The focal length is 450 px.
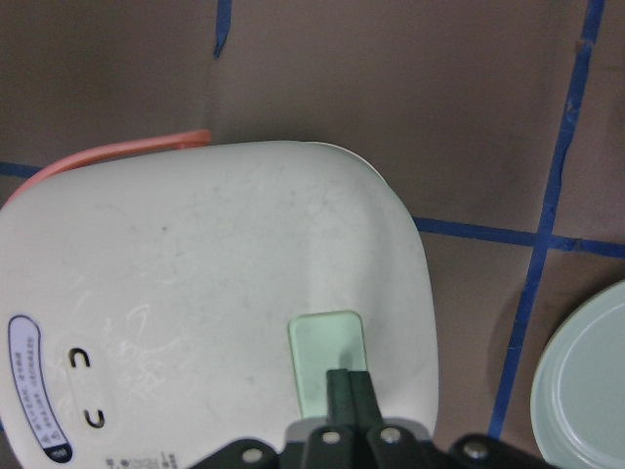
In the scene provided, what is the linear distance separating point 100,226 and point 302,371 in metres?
0.087

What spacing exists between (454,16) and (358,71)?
0.234 feet

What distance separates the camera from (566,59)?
0.972ft

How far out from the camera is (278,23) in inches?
12.29

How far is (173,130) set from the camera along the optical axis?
1.105 ft

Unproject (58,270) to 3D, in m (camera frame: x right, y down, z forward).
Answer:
(-0.092, 0.014, 0.159)

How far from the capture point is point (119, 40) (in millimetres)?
327

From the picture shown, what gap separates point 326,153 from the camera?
0.163 meters

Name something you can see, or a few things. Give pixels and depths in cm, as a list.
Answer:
- green button (325,344): 15.7 cm
- rice cooker (195,293): 15.7 cm

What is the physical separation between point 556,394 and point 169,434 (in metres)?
0.286

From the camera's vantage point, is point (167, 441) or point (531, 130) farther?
point (531, 130)

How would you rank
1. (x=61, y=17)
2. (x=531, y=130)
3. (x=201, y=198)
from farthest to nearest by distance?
(x=61, y=17) → (x=531, y=130) → (x=201, y=198)

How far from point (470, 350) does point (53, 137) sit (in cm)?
36.2

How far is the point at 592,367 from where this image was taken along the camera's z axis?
0.328m

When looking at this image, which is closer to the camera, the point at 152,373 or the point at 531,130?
the point at 152,373

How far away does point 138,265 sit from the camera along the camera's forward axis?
15.7 centimetres

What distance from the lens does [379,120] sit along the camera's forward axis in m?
0.318

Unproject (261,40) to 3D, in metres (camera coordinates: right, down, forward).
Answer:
(-0.040, -0.134, 0.316)
